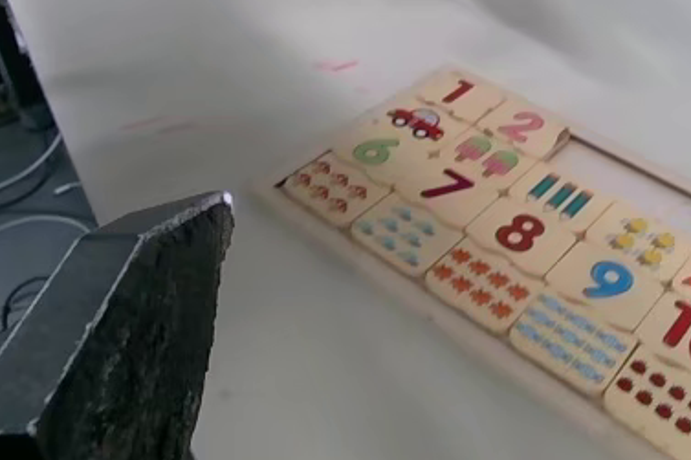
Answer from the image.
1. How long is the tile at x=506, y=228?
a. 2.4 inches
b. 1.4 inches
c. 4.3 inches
b
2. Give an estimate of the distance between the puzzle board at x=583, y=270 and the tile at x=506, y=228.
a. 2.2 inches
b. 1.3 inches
b
